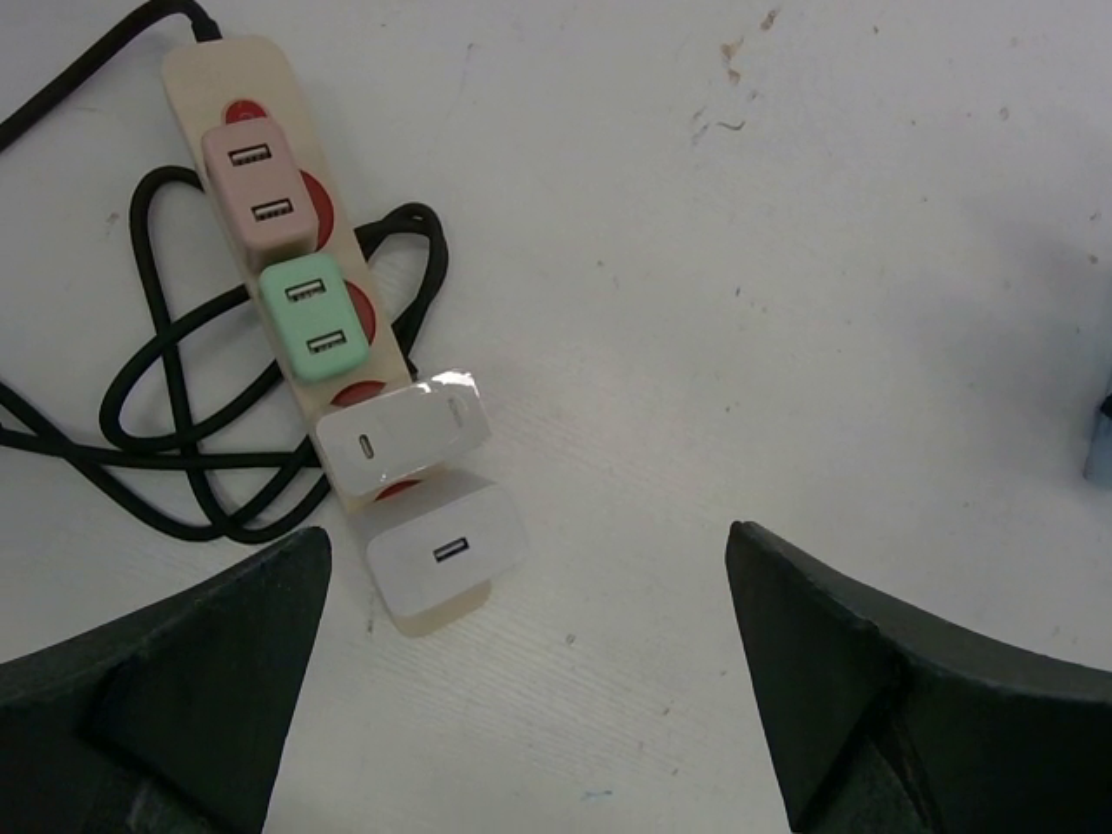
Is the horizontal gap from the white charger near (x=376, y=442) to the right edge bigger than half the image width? Yes.
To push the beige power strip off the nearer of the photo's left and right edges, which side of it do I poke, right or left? Right.
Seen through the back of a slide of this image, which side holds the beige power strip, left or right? Right.
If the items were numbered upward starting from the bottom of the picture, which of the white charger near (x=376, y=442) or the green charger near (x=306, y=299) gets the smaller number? The white charger.
